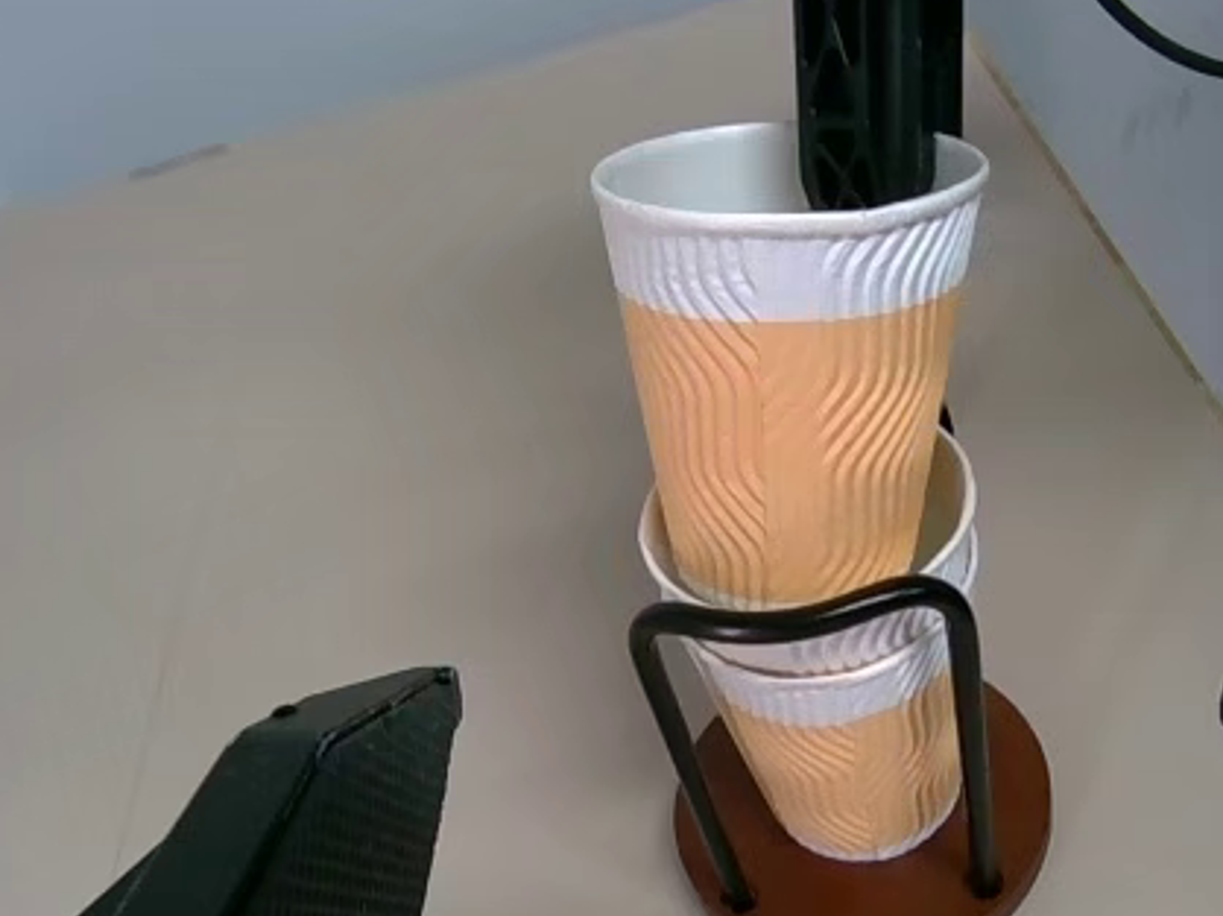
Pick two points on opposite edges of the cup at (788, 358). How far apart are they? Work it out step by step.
Actual span ≈ 5.7 cm
Endpoints: (638, 390), (953, 324)
Apparent span = √((953 − 638)² + (390 − 324)²) = 322 px
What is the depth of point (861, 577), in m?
0.22
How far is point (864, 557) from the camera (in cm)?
21.9
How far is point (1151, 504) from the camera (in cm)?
35.5
